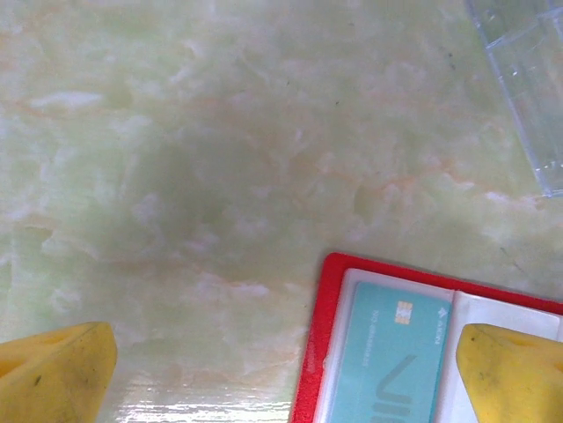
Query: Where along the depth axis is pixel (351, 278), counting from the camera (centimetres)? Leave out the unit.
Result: 17.7
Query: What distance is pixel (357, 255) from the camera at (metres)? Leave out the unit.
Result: 0.183
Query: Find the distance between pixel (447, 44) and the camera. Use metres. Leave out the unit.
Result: 0.205
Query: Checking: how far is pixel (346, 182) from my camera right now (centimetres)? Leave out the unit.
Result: 18.5
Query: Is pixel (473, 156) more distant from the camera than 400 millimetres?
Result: No.
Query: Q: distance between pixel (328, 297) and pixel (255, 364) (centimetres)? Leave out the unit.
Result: 4.8
